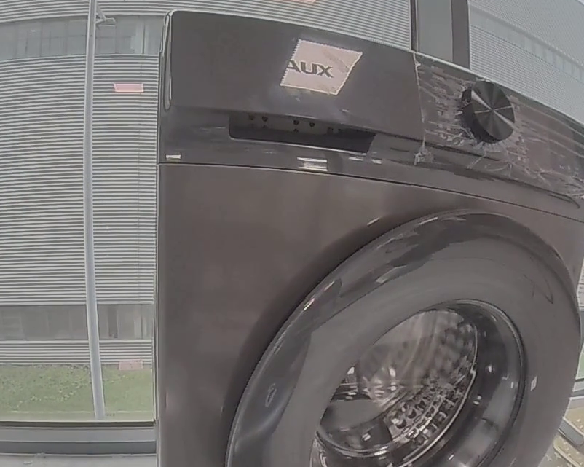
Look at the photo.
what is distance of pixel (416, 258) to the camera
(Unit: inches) 14.0
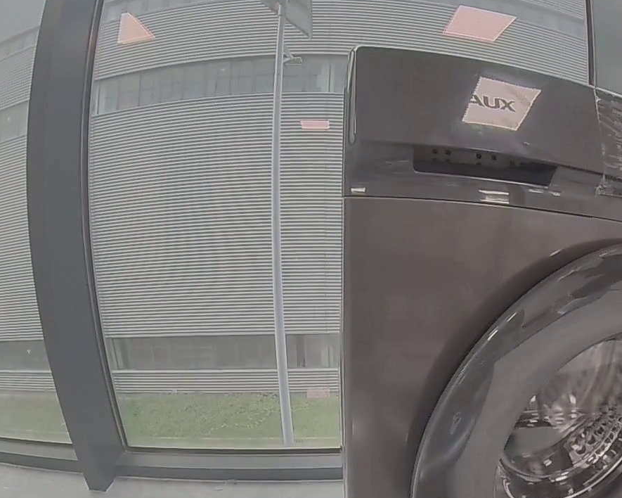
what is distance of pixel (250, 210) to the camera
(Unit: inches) 37.7
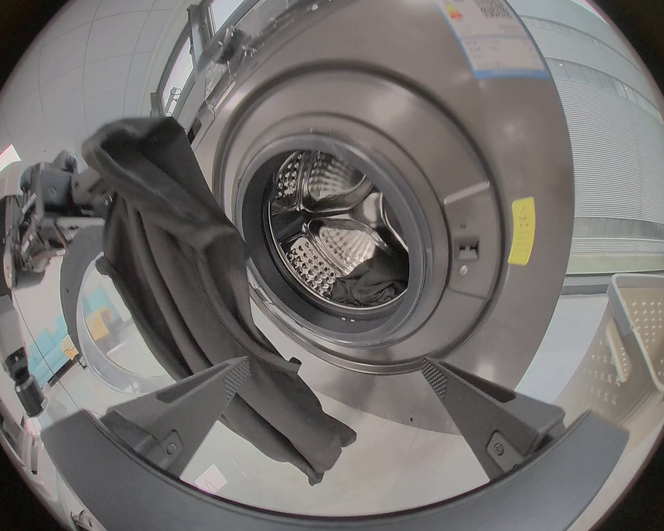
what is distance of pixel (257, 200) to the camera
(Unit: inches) 11.4
